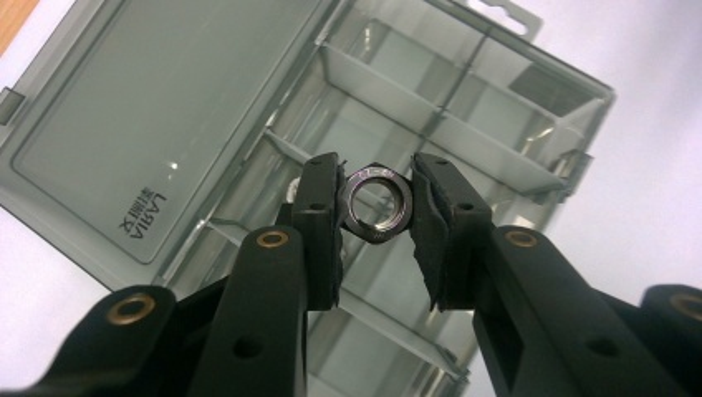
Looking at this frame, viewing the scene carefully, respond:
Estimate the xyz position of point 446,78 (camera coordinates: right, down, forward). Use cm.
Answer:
(5.4, -6.9, 20.6)

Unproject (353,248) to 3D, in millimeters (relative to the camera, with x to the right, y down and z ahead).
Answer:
(1, 27, 196)

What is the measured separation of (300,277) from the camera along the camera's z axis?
2.58 inches

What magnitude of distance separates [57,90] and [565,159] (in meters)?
0.273

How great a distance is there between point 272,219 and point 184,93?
8.5cm

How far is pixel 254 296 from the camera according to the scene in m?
0.060

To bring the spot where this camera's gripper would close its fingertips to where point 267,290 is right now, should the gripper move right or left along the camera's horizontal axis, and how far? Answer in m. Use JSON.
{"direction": "left", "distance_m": 0.019}

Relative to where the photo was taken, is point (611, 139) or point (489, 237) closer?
point (489, 237)

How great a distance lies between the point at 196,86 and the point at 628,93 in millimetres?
247

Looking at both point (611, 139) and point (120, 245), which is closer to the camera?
point (120, 245)

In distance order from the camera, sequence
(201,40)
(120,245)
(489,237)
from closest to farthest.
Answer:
(489,237)
(120,245)
(201,40)

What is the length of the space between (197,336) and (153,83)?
0.181 metres

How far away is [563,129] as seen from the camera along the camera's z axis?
7.65 inches

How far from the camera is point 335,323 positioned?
193 mm

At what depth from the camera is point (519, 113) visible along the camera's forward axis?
8.01 inches

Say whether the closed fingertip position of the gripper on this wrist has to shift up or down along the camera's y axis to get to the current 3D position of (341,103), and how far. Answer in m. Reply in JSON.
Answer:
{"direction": "up", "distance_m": 0.050}

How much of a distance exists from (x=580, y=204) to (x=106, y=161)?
0.262 metres

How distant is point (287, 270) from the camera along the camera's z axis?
6.7cm

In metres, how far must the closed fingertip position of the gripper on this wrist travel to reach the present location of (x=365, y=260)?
0.096

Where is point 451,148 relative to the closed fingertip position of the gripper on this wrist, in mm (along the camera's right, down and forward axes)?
(49, -23, 85)

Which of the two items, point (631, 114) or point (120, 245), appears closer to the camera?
point (120, 245)

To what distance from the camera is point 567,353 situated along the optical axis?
5.0 centimetres

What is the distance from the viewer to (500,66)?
0.187 meters

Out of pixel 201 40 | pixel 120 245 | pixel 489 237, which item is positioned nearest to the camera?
pixel 489 237

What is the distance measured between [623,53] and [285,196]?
21.4cm

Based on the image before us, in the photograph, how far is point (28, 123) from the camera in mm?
197

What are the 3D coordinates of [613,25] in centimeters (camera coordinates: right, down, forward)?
(15.5, -10.3, 21.1)
